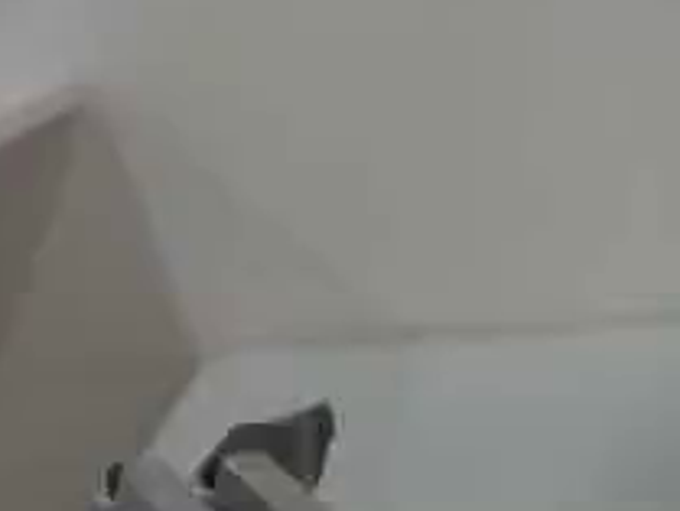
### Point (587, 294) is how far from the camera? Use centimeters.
Looks like 73.0 centimetres.

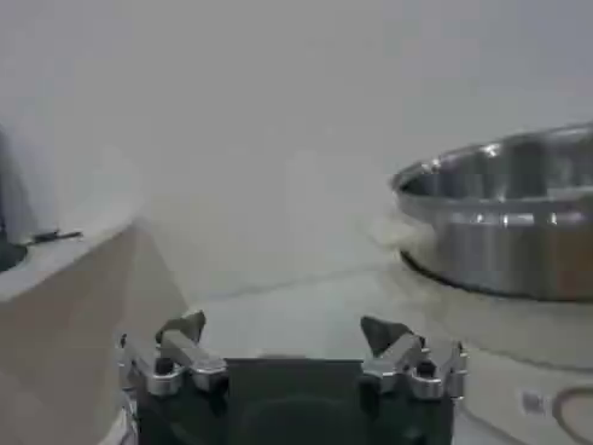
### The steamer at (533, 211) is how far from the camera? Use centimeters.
Looks like 26.9 centimetres.

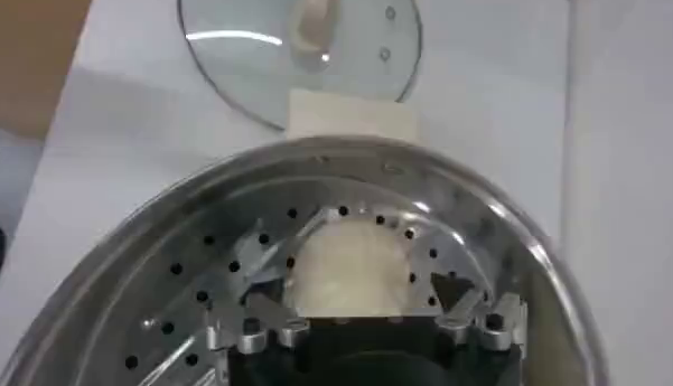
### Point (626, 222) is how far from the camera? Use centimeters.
Looks like 40.8 centimetres.

